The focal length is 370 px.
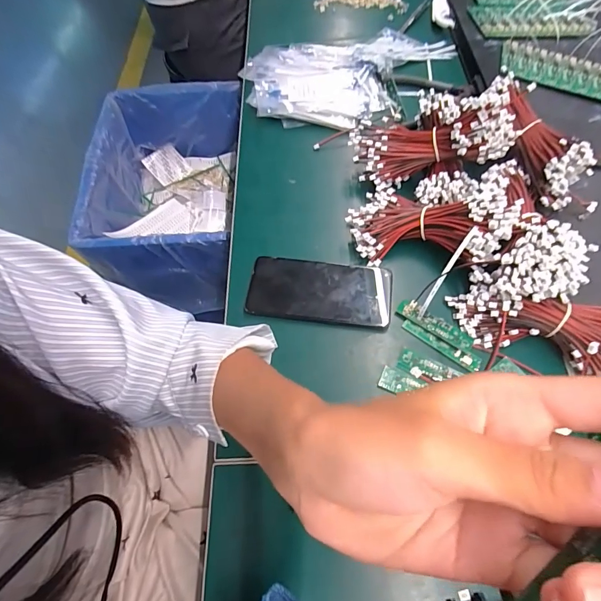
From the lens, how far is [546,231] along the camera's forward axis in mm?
342

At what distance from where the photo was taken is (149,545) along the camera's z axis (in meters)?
0.44

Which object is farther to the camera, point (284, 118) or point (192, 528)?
point (284, 118)

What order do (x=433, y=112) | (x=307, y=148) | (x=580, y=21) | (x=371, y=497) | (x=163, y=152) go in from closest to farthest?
1. (x=371, y=497)
2. (x=433, y=112)
3. (x=307, y=148)
4. (x=580, y=21)
5. (x=163, y=152)

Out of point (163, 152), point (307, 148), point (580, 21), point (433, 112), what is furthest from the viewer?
point (163, 152)

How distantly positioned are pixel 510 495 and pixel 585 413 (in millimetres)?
37

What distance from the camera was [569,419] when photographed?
113 millimetres

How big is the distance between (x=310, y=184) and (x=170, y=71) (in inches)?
29.81

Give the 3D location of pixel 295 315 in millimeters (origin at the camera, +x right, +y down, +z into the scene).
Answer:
(-4, 15, 397)

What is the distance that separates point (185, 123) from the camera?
832 millimetres

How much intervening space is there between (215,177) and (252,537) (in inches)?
30.36

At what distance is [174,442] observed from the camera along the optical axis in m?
0.49

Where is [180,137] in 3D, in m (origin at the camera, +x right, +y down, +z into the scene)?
(-0.274, -0.377, 0.862)

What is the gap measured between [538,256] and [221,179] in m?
0.72

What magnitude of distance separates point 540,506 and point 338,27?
72.2cm

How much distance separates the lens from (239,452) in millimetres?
348

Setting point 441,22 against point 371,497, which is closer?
point 371,497

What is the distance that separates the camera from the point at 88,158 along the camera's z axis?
2.306ft

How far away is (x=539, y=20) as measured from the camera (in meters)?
0.54

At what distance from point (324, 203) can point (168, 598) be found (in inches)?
18.83

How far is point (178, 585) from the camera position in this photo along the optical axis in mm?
414

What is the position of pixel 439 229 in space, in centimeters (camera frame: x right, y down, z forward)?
(15.0, -7.7, 38.9)

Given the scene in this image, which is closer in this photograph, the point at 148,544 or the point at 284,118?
the point at 148,544
